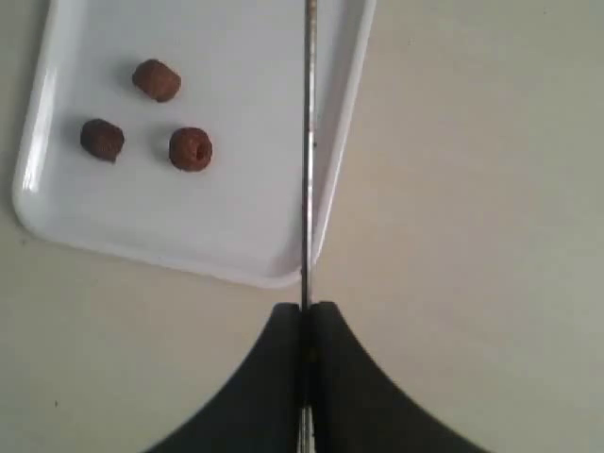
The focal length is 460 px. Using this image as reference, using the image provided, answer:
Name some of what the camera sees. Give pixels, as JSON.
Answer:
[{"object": "metal skewer", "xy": [308, 142]}]

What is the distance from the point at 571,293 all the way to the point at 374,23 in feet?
0.641

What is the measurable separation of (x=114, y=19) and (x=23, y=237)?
0.487ft

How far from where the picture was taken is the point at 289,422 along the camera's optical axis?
0.223 ft

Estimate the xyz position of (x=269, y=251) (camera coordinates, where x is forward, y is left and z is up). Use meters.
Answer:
(0.284, 0.019, -0.027)

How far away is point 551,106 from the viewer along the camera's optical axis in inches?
10.70

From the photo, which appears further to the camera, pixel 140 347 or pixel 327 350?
pixel 140 347

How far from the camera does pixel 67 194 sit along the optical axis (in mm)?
293

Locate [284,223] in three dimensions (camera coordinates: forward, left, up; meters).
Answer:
(0.283, 0.010, -0.009)

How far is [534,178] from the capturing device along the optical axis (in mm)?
273

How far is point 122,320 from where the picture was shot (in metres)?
0.292

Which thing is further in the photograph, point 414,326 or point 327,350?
point 414,326

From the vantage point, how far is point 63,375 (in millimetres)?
295

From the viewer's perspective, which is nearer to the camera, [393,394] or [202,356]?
[393,394]

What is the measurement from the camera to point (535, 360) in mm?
274

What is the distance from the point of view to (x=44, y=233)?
289 mm

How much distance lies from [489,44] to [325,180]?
12.4 centimetres

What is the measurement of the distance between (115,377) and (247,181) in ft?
0.485
